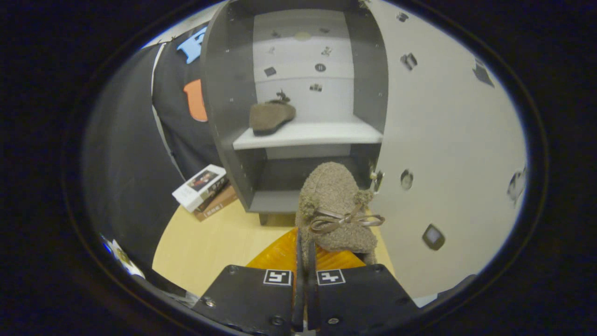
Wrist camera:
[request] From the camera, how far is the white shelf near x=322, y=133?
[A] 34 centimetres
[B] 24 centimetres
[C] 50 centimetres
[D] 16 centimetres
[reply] [A]
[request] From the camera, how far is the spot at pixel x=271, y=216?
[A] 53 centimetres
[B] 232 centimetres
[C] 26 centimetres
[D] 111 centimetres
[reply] [A]
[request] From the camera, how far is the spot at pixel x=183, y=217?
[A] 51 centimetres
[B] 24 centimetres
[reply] [A]
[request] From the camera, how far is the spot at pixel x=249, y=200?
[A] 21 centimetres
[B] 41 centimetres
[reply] [B]
